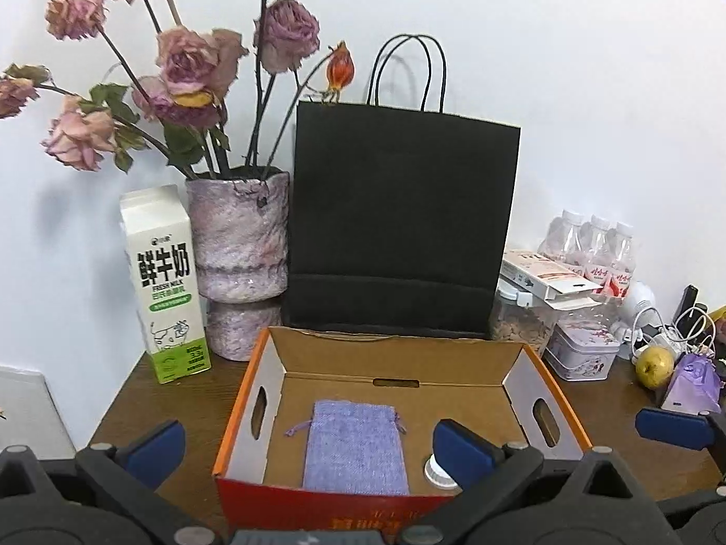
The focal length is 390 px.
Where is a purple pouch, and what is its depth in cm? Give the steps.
Position in the image: (353, 451)
Edge pixels: (307, 444), (402, 451)
Size in the image = √((402 - 307)² + (451 - 444)²) = 95 px
Physical size ≈ 9.6 cm
Depth = focal length · physical size / size in the image = 390 · 9.6 / 95 = 39.4 cm
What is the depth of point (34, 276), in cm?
59.2
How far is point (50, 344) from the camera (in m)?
0.666
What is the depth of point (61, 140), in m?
0.263
